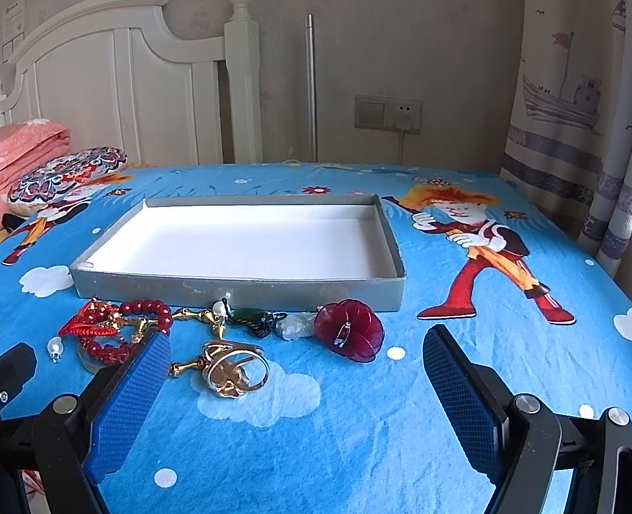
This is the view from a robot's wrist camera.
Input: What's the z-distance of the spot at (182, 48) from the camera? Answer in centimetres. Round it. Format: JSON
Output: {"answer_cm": 84}
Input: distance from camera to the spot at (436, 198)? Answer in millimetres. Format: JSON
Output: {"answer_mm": 486}
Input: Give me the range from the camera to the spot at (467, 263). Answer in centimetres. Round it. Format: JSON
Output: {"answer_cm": 33}
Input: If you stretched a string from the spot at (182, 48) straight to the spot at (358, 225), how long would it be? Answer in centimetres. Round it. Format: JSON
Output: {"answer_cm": 83}
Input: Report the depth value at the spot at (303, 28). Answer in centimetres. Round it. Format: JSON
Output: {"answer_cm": 79}
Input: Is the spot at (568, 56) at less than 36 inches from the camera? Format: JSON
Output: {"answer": true}
